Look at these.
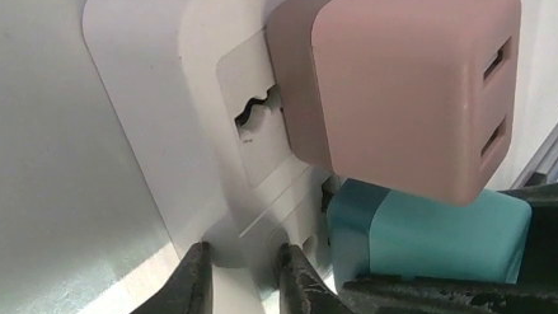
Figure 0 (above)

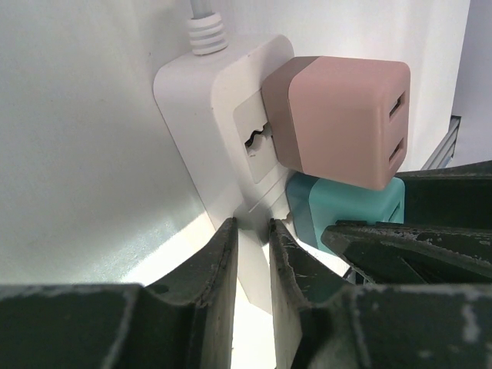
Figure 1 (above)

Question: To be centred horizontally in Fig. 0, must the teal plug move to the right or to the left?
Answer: left

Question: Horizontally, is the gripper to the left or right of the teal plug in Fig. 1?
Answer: left

